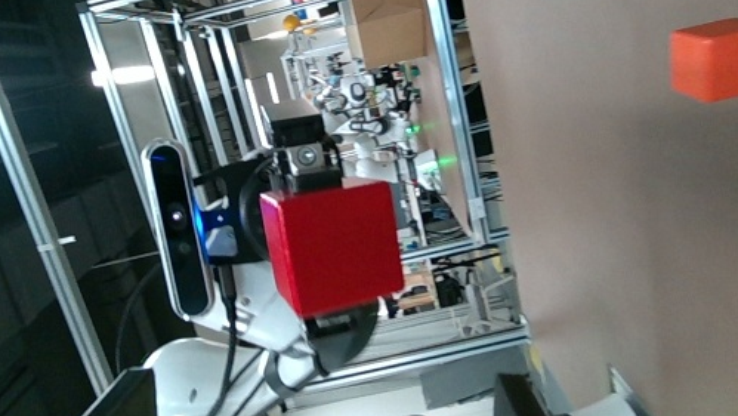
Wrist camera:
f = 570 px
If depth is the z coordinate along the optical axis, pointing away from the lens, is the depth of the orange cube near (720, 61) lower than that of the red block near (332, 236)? no
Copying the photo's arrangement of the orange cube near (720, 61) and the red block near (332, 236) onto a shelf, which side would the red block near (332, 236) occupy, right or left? left
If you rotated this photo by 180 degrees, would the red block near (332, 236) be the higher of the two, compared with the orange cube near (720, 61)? yes
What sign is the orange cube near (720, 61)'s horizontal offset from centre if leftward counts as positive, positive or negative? negative
